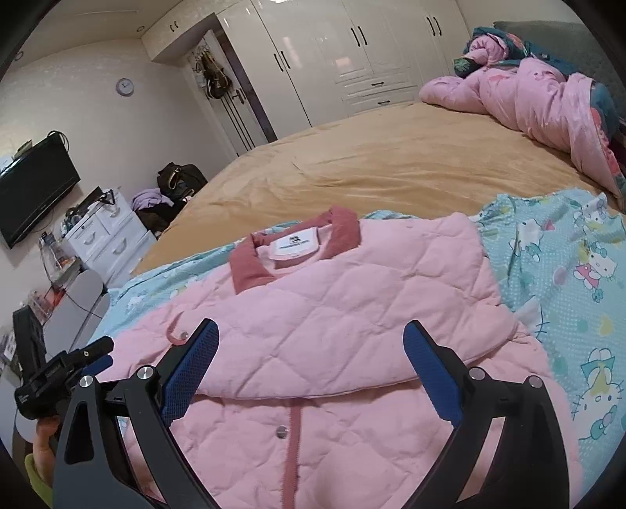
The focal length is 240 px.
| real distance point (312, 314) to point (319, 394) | 3.3in |
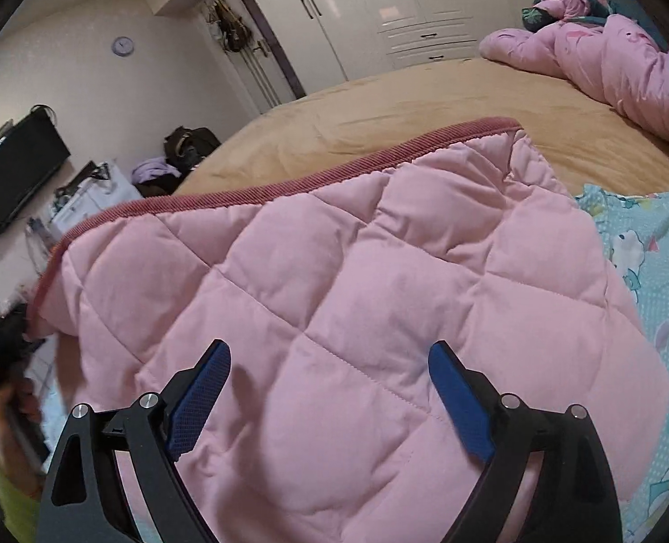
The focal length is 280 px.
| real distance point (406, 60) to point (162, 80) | 84.8in |
